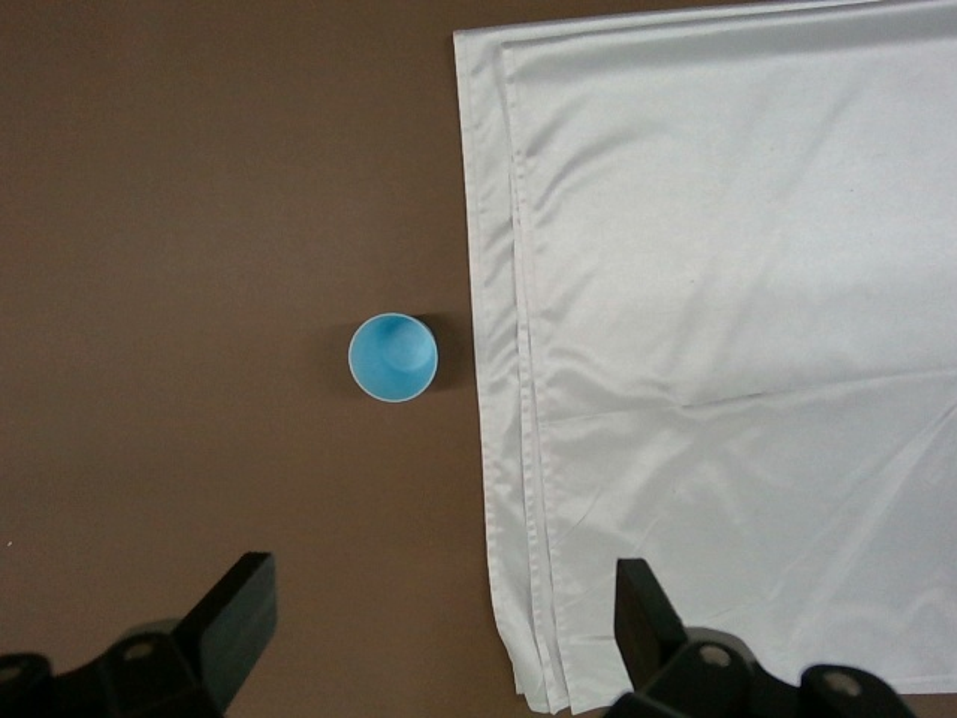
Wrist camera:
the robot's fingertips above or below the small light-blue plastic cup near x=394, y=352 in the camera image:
Below
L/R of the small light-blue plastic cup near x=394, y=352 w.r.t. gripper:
Left
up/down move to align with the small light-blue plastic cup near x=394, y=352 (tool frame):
Up: 0.039 m
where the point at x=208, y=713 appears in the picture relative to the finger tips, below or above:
Below
